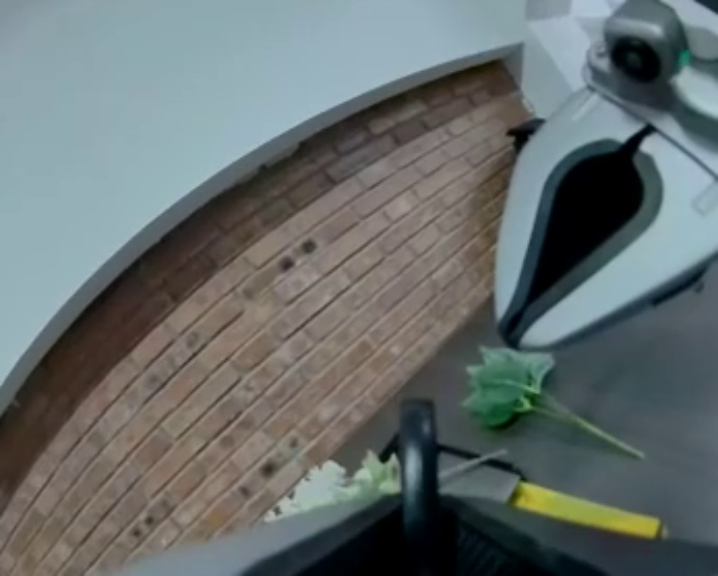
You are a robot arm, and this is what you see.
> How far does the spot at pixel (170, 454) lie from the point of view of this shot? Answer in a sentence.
In this image, the depth of the spot at pixel (170, 454) is roughly 66.4 cm.
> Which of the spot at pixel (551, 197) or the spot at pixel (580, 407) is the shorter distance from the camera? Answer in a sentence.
When the spot at pixel (551, 197) and the spot at pixel (580, 407) are compared by distance to the camera, the closer is the spot at pixel (551, 197).
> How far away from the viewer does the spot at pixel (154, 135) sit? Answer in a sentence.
The spot at pixel (154, 135) is at a depth of 60.1 cm.
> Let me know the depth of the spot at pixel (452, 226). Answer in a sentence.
In camera coordinates, the spot at pixel (452, 226) has a depth of 92.9 cm.
